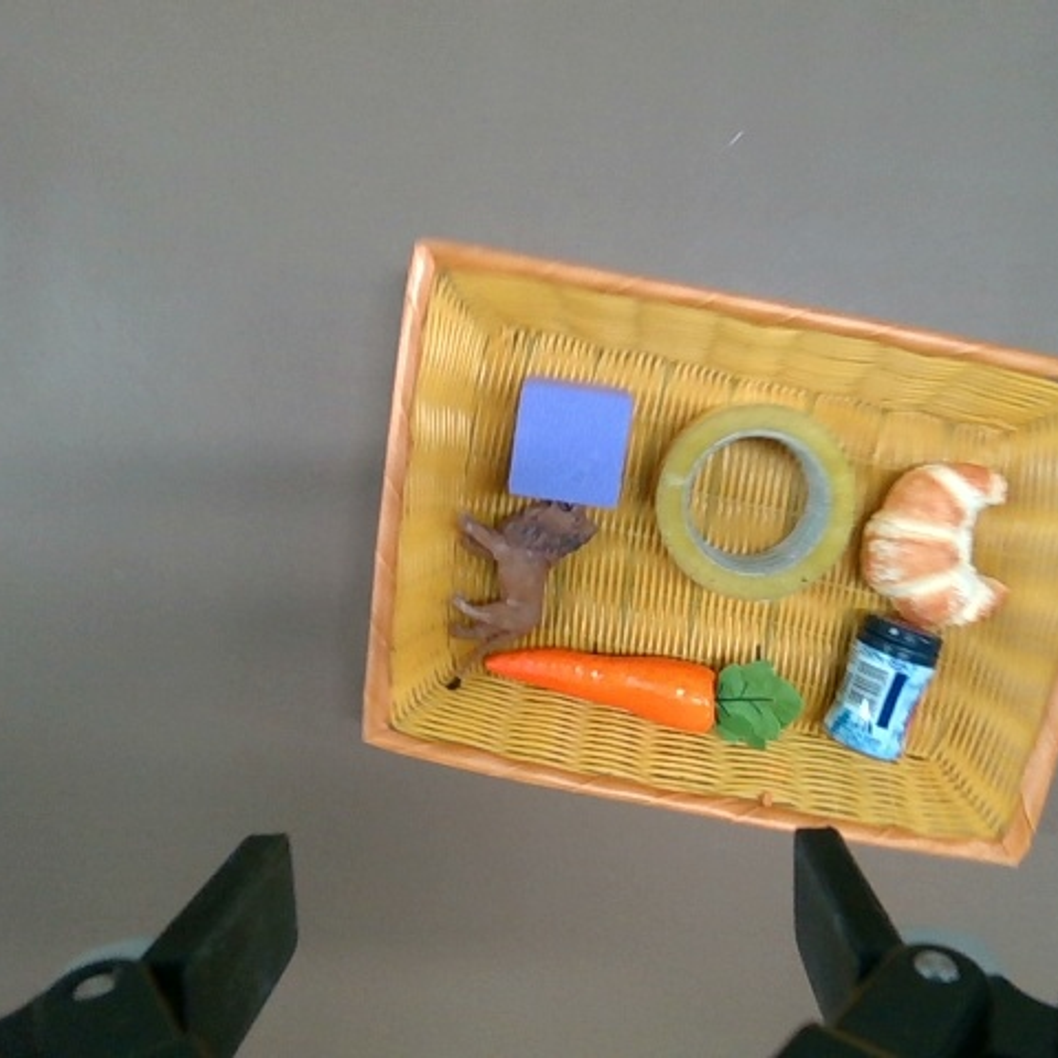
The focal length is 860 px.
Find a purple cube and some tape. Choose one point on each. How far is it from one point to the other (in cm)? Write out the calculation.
Purple cube: at (569, 428), depth ≈ 44.9 cm
Tape: at (770, 574), depth ≈ 48.2 cm
Gap across the image ≈ 13.6 cm
Depth gap = 48.2 - 44.9 = 3.3 cm
Distance = sqrt(gap across the image^2 + depth gap^2) = sqrt(13.6^2 + 3.3^2) = 14.0 cm
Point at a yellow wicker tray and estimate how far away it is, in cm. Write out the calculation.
Location: (909, 397)
Edges: (686, 809), (780, 304)
Size in the image = sqrt((780 - 686)^2 + (809 - 304)^2) = 514 px
True size ≈ 28.2 cm
Depth = focal length * true size / size in the image = 860 * 28.2 / 514 = 47.2 cm
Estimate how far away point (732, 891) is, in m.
0.546
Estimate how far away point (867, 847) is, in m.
0.541
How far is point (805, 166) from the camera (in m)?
0.487
